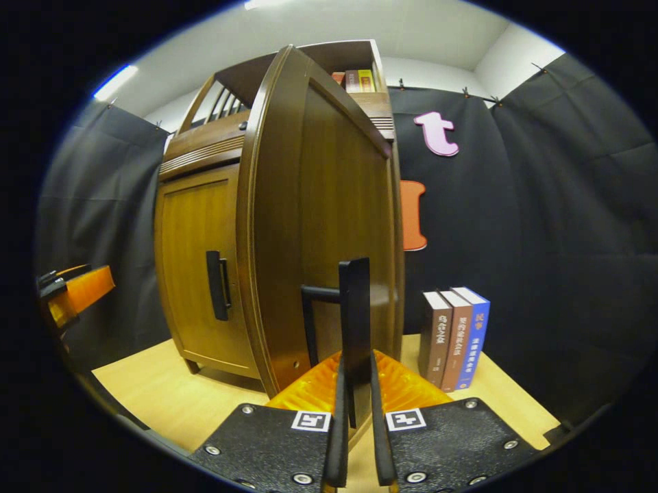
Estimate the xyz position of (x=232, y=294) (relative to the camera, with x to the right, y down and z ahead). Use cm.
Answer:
(-9.1, 4.9, 18.7)

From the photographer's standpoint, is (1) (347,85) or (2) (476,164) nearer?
(1) (347,85)

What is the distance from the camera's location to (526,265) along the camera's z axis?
0.361 m

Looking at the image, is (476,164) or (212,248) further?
(476,164)

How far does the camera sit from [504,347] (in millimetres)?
372

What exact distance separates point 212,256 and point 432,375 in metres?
0.249

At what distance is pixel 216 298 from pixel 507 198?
1.861ft

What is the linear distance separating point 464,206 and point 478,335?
324 mm

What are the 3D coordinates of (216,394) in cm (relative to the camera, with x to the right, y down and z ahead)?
(-14.8, 20.5, 18.7)

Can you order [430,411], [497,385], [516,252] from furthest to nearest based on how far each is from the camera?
[516,252] → [497,385] → [430,411]

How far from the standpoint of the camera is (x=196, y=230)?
193mm

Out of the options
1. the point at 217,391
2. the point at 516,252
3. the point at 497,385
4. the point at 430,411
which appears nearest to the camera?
the point at 430,411

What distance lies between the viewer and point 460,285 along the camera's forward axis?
0.383 meters

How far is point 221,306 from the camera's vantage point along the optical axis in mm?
175

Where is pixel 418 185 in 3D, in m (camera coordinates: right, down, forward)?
(0.168, -0.133, 0.380)

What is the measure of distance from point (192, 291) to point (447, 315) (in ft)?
0.827

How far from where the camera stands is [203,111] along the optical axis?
0.382 m

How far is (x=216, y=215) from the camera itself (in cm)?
18.7

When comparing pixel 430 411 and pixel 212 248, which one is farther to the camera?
pixel 212 248

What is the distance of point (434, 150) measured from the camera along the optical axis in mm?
376

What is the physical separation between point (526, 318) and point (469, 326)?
0.440 m

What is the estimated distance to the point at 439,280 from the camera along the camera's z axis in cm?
38.5

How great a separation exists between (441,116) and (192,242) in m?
0.545
